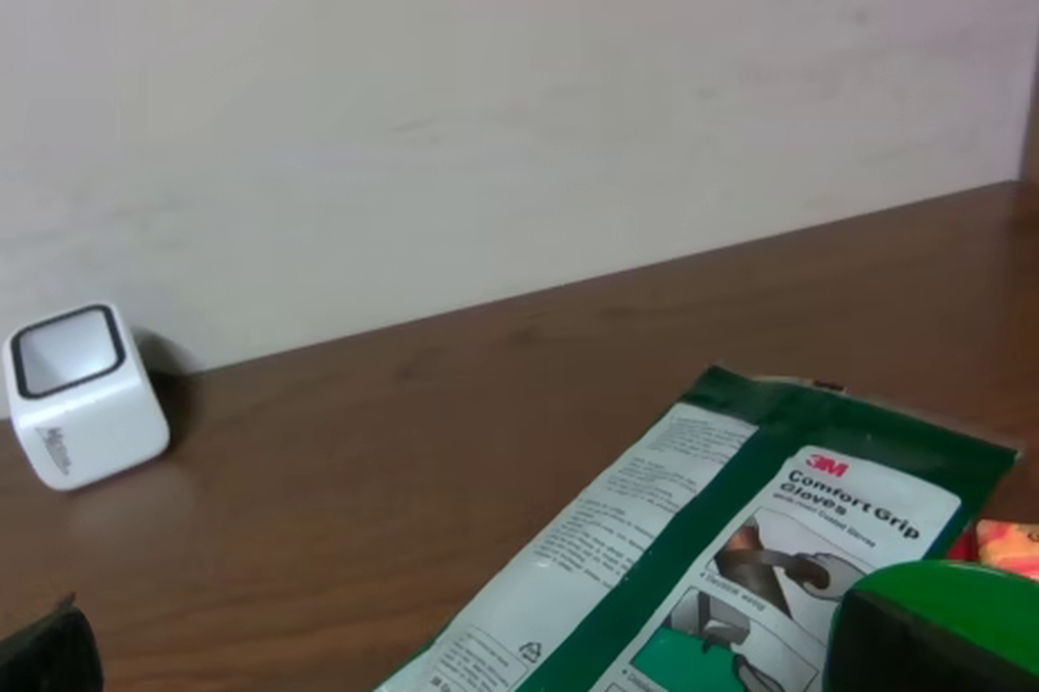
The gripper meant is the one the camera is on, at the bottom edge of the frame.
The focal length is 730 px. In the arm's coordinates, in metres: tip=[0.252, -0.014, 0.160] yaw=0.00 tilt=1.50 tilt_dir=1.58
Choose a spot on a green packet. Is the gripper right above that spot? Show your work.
Green packet: at (614, 686)
Going straight down, the gripper lands: below the image
Gap right in the image ≈ 0.027 m
Gap up in the image ≈ 0.106 m
Image right, in the arm's axes = (cos(yaw), sin(yaw)) = (cos(0.00), sin(0.00)) = (1.000, 0.000)
Image up, in the arm's axes = (-sin(yaw), cos(yaw)) = (0.000, 1.000)
Move = gap right × image right + gap up × image up = 0.027 × (1.000, 0.000) + 0.106 × (0.000, 1.000) = (0.027, 0.106) m
Target = tip + move = (0.252, -0.014) + (0.027, 0.106) = (0.279, 0.092) m
Length of the move = √(0.027² + 0.106²) = 0.109 m
Lined up (within 0.02 m)? 0.109 ≥ 0.02, so no
